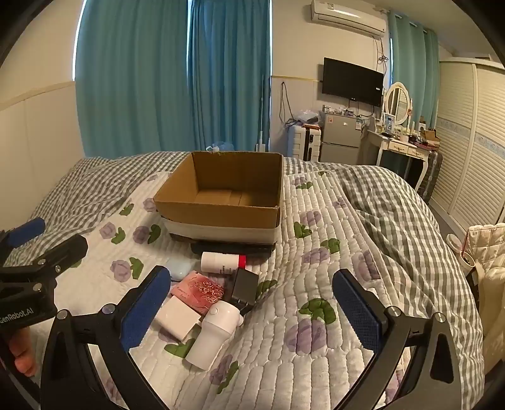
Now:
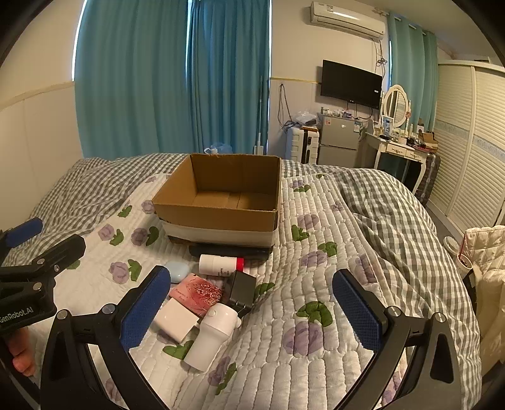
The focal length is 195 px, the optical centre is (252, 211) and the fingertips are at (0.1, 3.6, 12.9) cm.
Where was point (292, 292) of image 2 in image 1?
[295, 289]
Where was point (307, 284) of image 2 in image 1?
[310, 280]
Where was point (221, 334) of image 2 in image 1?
[223, 332]
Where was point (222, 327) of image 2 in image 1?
[224, 325]
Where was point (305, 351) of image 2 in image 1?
[308, 349]
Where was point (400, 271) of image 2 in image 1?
[404, 268]
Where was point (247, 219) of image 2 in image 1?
[249, 216]
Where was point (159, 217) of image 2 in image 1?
[161, 214]
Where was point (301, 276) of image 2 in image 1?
[304, 273]
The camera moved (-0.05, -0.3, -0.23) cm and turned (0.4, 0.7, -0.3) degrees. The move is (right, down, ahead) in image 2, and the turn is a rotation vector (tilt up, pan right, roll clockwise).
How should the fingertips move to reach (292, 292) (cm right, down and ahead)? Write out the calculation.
In image 1: (295, 289)
Lens distortion: small
Without the rotation = (295, 289) rotated by (-0.4, -0.7, 0.3) degrees = (292, 291)
Disparity in y = 291 - 292 = -1 px, too small to triangulate
Estimated depth ≈ 22.1 cm
Right of the camera ≈ 4.9 cm
Down from the camera ≈ 9.8 cm
From the fingertips = (right, down, depth) - fingertips = (4.9, 9.8, 22.1) - (0.1, 3.6, 12.9) = (4.8, 6.2, 9.2) cm
Would closing now pinch that exact spot? no
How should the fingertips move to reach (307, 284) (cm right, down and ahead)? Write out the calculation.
In image 1: (310, 280)
Lens distortion: small
Without the rotation = (310, 280) rotated by (-0.4, -0.7, 0.3) degrees = (307, 282)
Disparity in y = 282 - 284 = -2 px, too small to triangulate
Estimated depth ≈ 21.2 cm
Right of the camera ≈ 6.5 cm
Down from the camera ≈ 8.5 cm
From the fingertips = (right, down, depth) - fingertips = (6.5, 8.5, 21.2) - (0.1, 3.6, 12.9) = (6.4, 4.9, 8.3) cm
Would closing now pinch that exact spot? no
